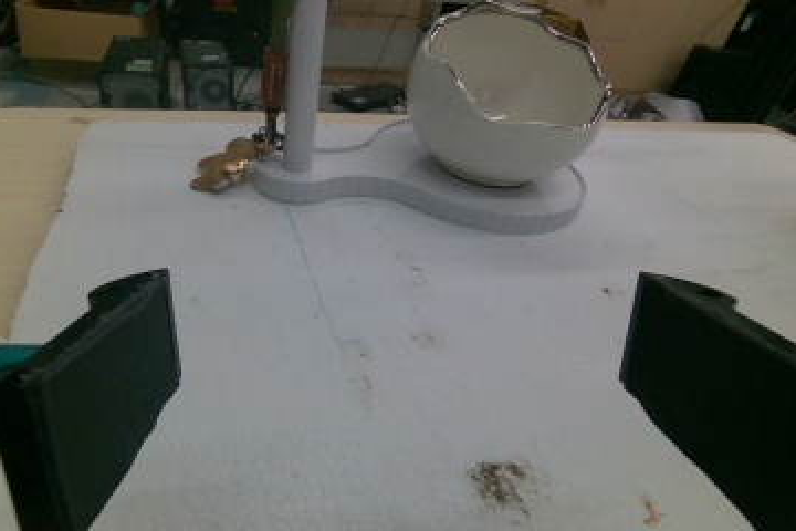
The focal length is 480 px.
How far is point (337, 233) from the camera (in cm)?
28.9
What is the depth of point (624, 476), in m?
0.182
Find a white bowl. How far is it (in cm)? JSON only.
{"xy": [509, 89], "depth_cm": 37.6}
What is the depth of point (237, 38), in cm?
241.4
